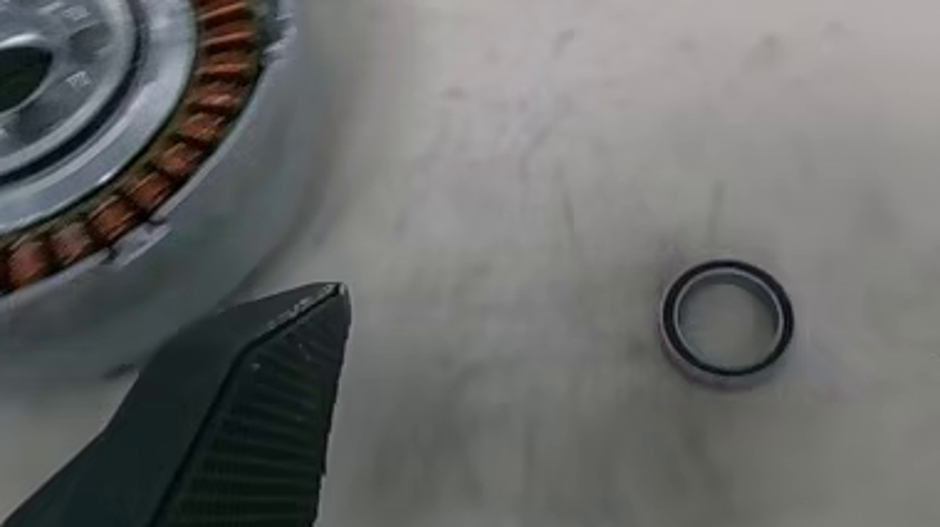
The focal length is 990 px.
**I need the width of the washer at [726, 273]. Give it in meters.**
0.018m

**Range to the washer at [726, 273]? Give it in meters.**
0.144m

